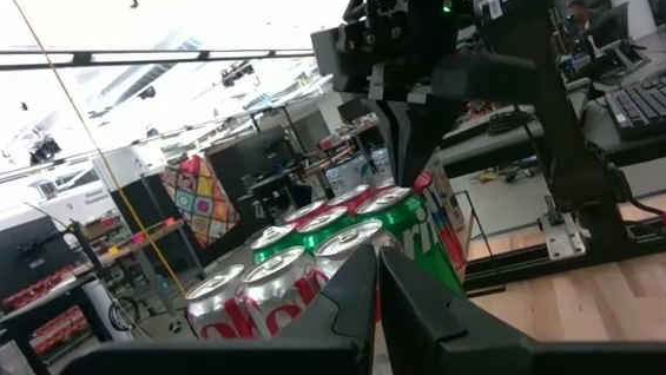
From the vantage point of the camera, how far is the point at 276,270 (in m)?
0.279

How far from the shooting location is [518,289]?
58.4cm

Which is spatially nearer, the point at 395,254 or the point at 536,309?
the point at 395,254

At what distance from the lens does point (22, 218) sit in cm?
264.8

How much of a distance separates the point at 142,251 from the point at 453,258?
12.944 ft

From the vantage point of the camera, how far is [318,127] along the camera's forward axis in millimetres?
5154

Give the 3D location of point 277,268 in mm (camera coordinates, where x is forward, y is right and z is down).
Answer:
(284, -41, 60)

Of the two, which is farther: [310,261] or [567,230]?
[567,230]

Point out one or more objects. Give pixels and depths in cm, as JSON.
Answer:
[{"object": "cans", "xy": [344, 243], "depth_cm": 26.5}]

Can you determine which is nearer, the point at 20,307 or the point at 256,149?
the point at 20,307

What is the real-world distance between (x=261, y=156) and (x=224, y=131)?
120.6cm

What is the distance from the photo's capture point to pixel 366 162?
19.04 inches

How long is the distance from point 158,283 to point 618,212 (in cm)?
399.2

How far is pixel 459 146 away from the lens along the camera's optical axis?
1108 millimetres

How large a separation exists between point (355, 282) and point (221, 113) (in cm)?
528.5

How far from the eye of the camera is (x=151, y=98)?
4.742 meters

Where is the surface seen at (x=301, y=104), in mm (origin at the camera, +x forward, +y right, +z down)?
(5118, -420, -1104)

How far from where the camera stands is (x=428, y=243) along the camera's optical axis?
12.64 inches
